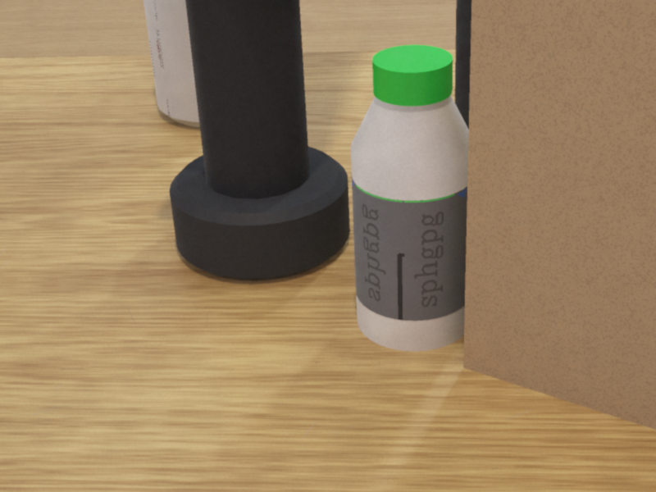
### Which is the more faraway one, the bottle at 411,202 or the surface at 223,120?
the surface at 223,120

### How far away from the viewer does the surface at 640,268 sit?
around 0.358 m

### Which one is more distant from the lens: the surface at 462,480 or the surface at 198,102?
the surface at 198,102

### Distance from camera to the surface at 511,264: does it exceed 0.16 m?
yes

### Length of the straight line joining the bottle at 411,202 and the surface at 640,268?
around 0.088 m

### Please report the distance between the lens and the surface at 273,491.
around 0.365 m

